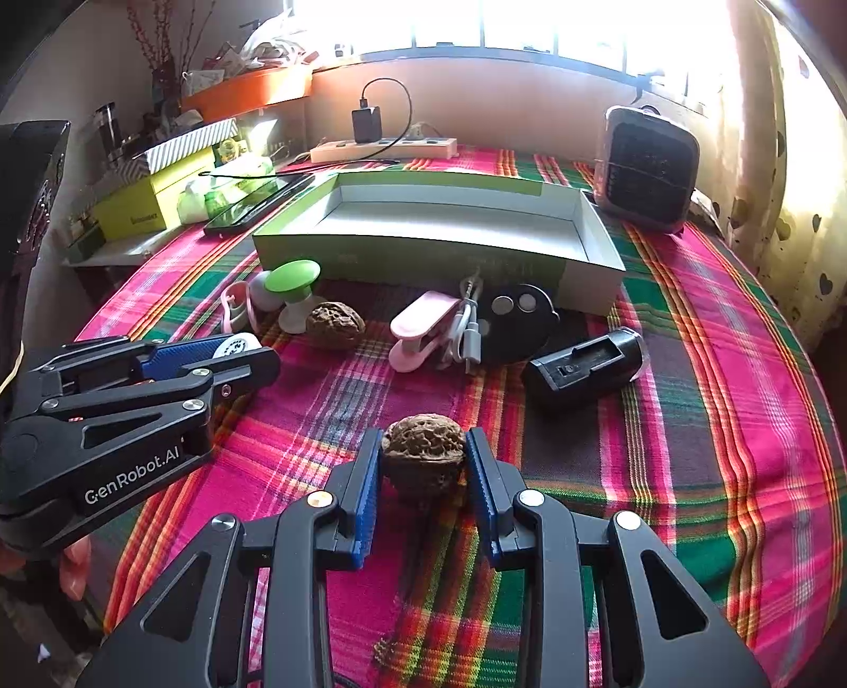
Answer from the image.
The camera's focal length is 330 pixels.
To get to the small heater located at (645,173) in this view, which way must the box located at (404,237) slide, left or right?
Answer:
right
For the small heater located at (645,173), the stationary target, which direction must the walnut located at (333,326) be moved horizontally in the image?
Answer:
right
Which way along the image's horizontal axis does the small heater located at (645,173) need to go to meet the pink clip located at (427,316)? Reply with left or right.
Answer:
left
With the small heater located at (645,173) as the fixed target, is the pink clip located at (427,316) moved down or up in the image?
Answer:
up
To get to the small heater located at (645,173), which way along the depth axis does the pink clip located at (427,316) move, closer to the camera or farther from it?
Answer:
farther
